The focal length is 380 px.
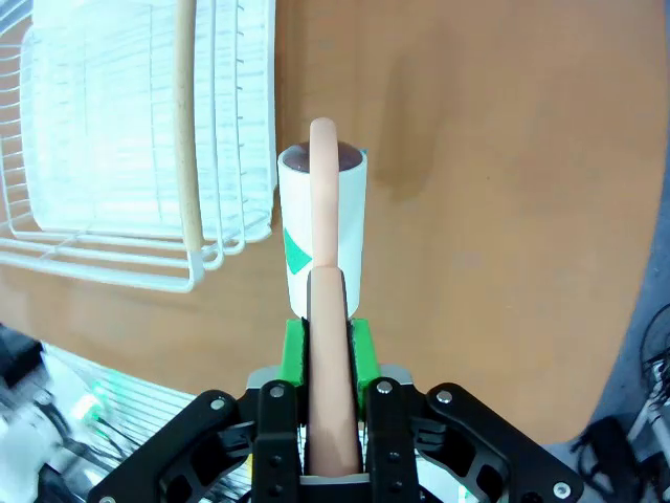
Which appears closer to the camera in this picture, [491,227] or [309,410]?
[309,410]

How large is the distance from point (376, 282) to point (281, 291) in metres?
0.103

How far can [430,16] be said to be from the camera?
0.913 ft

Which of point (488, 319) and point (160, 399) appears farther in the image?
point (160, 399)

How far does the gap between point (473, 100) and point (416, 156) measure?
7.4 centimetres

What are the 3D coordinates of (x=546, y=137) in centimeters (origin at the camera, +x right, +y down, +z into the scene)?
(18.9, -10.8, 29.2)

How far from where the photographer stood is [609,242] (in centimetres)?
30.7

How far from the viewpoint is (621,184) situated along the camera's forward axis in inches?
11.28

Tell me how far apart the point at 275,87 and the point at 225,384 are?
0.367 m

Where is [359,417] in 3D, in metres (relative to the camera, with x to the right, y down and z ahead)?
(0.007, 0.051, 0.113)

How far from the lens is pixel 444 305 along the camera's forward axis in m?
0.366

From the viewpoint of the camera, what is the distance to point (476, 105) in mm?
298

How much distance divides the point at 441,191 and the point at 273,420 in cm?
28.1

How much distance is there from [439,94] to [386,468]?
11.98 inches

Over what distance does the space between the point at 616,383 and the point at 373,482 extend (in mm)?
1680

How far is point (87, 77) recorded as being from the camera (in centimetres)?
36.4

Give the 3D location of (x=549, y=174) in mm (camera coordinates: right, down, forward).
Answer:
(194, -76, 302)

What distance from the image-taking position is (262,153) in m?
0.351

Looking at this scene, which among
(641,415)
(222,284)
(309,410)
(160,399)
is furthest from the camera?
(641,415)

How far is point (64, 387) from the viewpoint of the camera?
67.4 cm

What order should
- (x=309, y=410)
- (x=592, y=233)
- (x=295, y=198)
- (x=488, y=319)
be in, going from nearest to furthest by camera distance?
(x=309, y=410) < (x=295, y=198) < (x=592, y=233) < (x=488, y=319)

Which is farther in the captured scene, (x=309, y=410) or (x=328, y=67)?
(x=328, y=67)

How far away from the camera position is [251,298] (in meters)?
0.413
